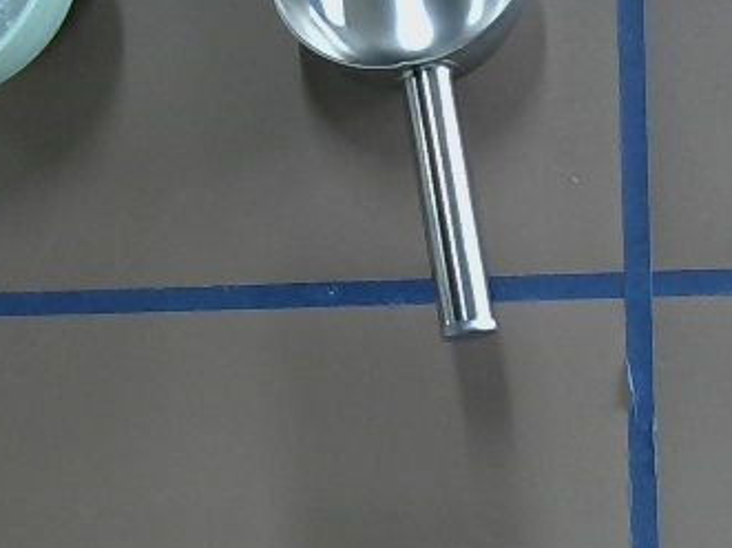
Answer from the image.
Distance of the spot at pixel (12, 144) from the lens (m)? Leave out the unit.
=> 0.441
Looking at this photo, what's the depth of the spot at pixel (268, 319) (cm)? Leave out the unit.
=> 41.1
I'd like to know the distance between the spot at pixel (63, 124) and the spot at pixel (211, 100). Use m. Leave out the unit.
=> 0.064
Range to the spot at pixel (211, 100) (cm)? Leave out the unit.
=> 42.2
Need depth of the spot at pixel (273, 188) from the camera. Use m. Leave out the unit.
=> 0.414
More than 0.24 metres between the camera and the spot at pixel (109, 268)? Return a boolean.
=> True
